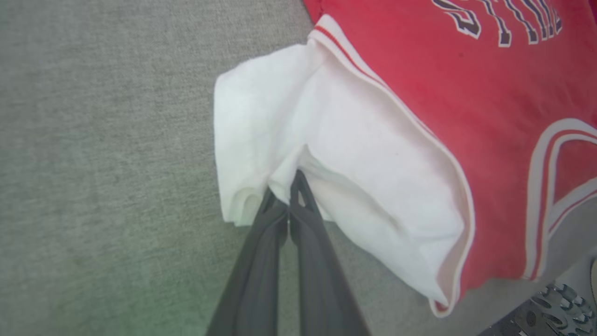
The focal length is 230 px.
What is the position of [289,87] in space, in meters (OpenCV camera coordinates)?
(-0.004, -0.035, 0.110)

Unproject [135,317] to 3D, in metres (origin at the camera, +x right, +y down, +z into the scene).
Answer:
(-0.065, 0.062, 0.087)

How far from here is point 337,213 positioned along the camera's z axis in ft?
0.351

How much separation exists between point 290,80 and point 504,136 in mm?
146

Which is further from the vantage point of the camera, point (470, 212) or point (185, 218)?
point (470, 212)

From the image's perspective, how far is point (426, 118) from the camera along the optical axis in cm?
13.3

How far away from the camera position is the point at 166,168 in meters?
0.096

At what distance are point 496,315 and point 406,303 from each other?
0.245 feet

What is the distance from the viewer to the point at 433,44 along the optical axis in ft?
0.469

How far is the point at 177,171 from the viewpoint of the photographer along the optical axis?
0.097 metres

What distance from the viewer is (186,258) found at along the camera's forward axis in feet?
0.308

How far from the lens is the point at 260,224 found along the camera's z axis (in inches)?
2.87

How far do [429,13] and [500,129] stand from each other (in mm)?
90

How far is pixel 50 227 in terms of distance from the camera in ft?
0.273

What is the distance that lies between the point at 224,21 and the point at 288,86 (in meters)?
0.050

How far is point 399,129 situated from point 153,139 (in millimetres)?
121

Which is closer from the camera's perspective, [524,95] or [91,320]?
[91,320]

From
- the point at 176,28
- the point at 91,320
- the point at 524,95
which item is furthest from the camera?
the point at 524,95

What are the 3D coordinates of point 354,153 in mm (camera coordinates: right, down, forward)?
(28, -4, 116)

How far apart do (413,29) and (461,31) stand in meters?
0.040

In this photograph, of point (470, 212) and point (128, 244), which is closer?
point (128, 244)

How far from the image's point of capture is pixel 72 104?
0.302 feet

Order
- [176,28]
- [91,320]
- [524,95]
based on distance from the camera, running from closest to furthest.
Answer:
[91,320] → [176,28] → [524,95]
